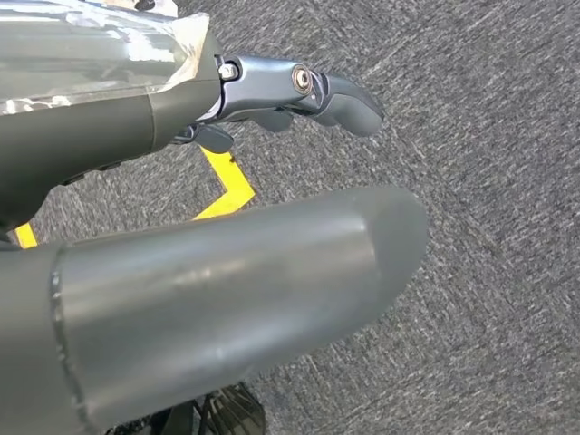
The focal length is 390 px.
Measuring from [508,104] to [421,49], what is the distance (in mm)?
142

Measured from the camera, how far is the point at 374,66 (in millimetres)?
576

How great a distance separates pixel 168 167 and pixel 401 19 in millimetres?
430

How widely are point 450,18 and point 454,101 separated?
12.2 centimetres

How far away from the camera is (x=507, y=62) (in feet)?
1.723

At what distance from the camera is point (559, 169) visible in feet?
1.623

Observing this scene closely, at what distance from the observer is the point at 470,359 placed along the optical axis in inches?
19.59

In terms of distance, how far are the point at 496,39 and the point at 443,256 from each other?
0.997 feet

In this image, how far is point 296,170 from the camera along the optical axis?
591mm

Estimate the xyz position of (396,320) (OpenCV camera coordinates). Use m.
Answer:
(0.142, 0.138, 0.527)

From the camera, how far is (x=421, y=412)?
0.506 meters

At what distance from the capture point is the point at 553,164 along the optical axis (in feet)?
1.631

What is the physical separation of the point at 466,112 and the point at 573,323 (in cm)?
29.3

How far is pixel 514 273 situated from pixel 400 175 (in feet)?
0.623

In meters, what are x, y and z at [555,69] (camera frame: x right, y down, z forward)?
(0.344, -0.192, 0.508)

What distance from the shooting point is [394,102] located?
562mm

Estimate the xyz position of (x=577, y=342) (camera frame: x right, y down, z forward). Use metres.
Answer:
(0.342, 0.148, 0.469)

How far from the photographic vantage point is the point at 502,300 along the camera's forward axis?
0.496m
